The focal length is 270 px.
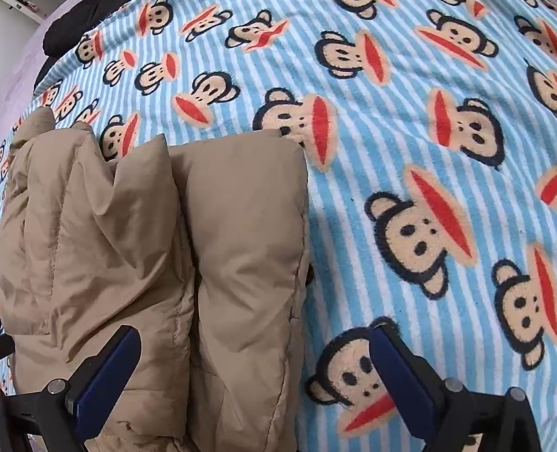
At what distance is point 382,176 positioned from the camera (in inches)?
7.37

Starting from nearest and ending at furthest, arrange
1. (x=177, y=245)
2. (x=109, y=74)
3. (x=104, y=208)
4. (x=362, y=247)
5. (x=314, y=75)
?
(x=104, y=208) < (x=177, y=245) < (x=362, y=247) < (x=314, y=75) < (x=109, y=74)

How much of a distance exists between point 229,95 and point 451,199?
220 millimetres

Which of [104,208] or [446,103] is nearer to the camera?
[104,208]

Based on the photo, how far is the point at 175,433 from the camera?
0.113 m

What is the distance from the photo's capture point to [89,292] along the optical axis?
0.123 m

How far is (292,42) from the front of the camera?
0.805ft

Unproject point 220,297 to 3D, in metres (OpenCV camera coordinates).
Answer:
(-0.029, 0.035, 0.131)

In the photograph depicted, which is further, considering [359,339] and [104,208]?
[359,339]

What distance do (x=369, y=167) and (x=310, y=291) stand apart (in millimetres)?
99

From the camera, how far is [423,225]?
0.569ft

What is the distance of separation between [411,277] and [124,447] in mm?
214

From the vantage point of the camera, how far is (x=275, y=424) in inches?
4.21

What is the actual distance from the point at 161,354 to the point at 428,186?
0.203 m

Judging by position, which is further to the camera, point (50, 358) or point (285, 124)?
point (285, 124)

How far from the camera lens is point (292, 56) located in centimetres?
24.1

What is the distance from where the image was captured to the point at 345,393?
0.518 feet

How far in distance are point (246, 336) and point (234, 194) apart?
0.068 metres

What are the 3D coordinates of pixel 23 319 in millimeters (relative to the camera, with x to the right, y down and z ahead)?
(-183, 63, 124)

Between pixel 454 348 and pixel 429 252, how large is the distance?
0.228 ft

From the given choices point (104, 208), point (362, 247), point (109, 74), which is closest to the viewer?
point (104, 208)

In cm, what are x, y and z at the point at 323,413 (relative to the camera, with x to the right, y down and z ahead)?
(3.4, 12.9, 15.7)

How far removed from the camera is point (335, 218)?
19.0cm
